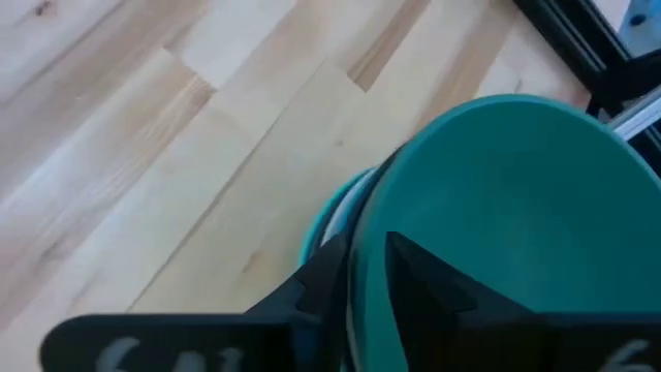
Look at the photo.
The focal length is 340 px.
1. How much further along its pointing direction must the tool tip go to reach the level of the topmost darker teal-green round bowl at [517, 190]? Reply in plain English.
1.9 in from the fingertips.
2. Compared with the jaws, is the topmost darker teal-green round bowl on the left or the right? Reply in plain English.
From what I can see, right.
